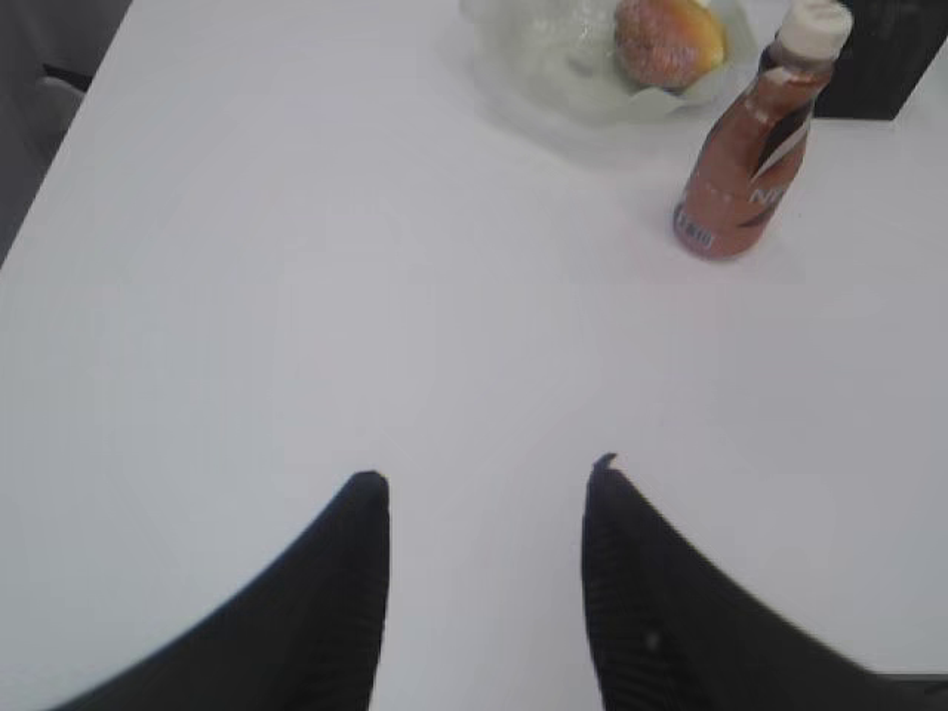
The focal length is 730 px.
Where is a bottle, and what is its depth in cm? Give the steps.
Position in the image: (751, 154)
Edges: (729, 109), (805, 147)
Apparent size = √((805 - 729)² + (147 - 109)²) = 85 px
Actual size ≈ 4.6 cm
Depth = focal length · actual size / apparent size = 730 · 4.6 / 85 = 39.5 cm
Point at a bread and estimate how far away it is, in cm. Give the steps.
Position in the image: (670, 40)
Edges: (618, 45), (725, 45)
Apparent size = 725 - 618 = 107 px
Actual size ≈ 7.8 cm
Depth = focal length · actual size / apparent size = 730 · 7.8 / 107 = 53.2 cm
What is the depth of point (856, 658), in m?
0.344
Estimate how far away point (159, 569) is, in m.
0.347
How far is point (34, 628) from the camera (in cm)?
32.9
